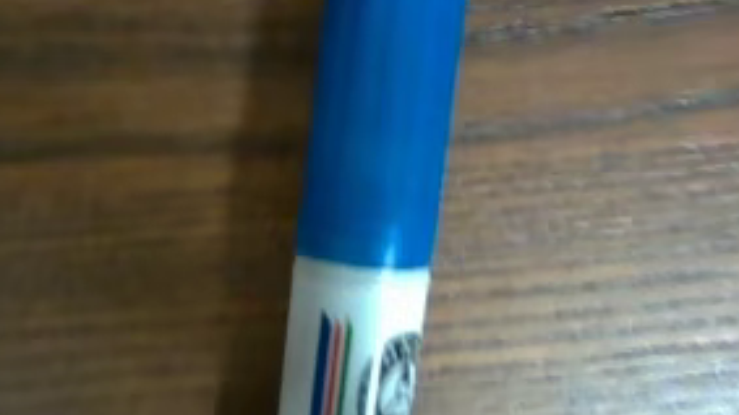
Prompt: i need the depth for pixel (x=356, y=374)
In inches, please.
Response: 3.6 in

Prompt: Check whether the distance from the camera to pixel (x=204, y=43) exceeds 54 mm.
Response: Yes

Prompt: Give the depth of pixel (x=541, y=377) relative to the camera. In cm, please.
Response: 10.8 cm

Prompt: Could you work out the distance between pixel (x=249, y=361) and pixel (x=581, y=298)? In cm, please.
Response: 4.2 cm

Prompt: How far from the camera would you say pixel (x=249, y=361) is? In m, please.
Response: 0.103 m

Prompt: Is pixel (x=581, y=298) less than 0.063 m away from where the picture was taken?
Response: No

